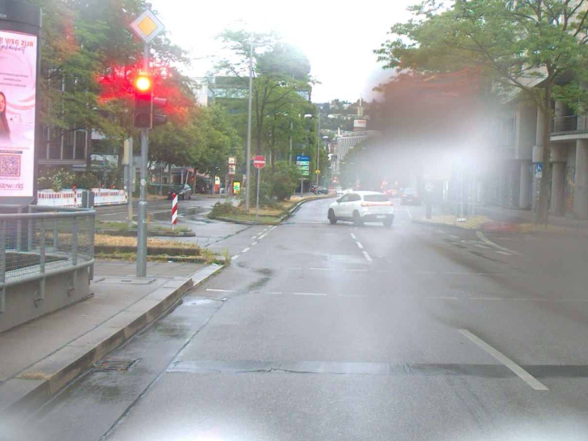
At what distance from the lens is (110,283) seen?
38.7 feet

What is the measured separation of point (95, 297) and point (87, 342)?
2740 millimetres

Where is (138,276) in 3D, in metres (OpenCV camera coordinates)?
(-2.69, 0.92, 13.96)

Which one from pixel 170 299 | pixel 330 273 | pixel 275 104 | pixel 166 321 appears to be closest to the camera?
pixel 166 321

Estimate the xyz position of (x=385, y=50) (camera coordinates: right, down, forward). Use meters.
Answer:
(5.35, -9.46, 45.57)

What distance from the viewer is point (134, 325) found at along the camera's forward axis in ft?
28.8

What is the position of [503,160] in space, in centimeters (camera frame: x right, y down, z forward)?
(1954, -531, 7260)

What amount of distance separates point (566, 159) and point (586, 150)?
22.1ft

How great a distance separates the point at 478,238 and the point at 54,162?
160 ft

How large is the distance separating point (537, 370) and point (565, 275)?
9.92m

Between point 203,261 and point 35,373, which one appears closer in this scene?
point 35,373

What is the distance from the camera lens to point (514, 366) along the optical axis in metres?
7.31

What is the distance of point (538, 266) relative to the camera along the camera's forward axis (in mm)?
18276

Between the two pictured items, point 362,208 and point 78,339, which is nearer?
point 78,339

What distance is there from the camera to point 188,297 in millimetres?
11687

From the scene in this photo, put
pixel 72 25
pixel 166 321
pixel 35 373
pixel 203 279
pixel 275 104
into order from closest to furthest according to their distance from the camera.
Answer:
1. pixel 35 373
2. pixel 166 321
3. pixel 203 279
4. pixel 72 25
5. pixel 275 104

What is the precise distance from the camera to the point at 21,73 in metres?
17.0

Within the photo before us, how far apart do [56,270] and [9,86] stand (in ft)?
29.6

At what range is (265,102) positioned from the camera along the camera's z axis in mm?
48877

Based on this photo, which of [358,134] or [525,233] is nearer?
[525,233]

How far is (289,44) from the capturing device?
160 ft

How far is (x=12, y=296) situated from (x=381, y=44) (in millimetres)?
38447

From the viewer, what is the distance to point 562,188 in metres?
52.1
